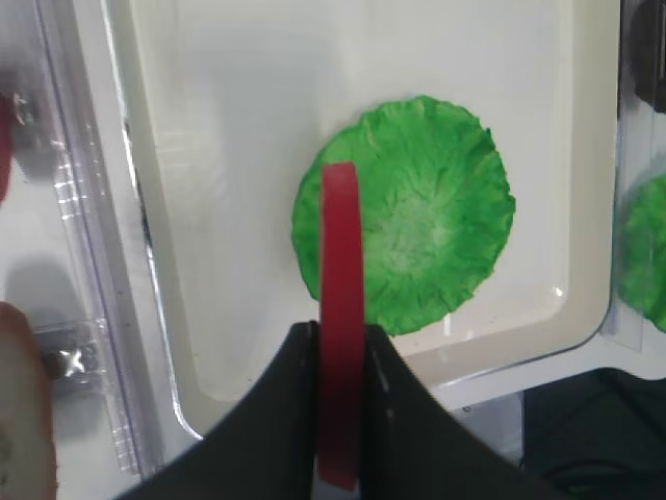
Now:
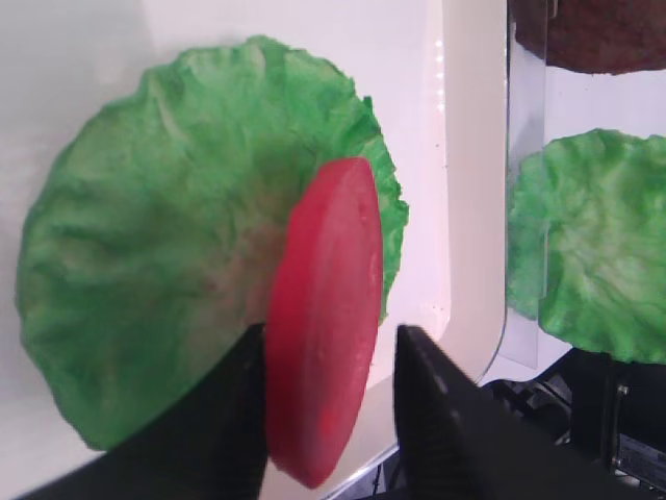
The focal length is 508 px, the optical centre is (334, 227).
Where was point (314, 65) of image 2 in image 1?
[454, 110]
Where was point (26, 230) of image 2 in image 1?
[302, 184]
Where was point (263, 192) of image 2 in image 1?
[416, 180]
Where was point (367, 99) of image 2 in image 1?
[488, 129]
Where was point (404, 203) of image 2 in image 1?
[512, 197]
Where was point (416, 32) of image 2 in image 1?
[545, 83]
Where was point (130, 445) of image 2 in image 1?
on the gripper
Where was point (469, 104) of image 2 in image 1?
[588, 135]
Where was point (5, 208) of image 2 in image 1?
[290, 175]
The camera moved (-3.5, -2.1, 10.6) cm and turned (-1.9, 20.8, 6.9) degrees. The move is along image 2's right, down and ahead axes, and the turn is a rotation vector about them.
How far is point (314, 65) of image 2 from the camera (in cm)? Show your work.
In image 1: (454, 110)
Lens distortion: small
Corrected for the turn = (454, 110) rotated by (1.9, -20.8, -6.9) degrees = (252, 91)
Parallax in x = 252 - 314 = -62 px
Pixels from centre = 252 - 334 = -82 px
Depth = (focal length · move right - pixels from centre · move ahead) / parallax = (508 · (-3.5) - (-82) · 10.6) / (-62) = (-1778 - (-869.2)) / (-62) = -908.8 / (-62) = 14.7 cm
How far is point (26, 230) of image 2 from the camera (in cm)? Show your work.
In image 1: (302, 184)
Lens distortion: small
Corrected for the turn = (302, 184) rotated by (1.9, -20.8, -6.9) degrees = (97, 178)
Parallax in x = 97 - 26 = 71 px
Pixels from centre = 97 - 334 = -237 px
Depth = (focal length · move right - pixels from centre · move ahead) / parallax = (508 · (-3.5) - (-237) · 10.6) / 71 = (-1778 - (-2512.2)) / 71 = 734.2 / 71 = 10.3 cm
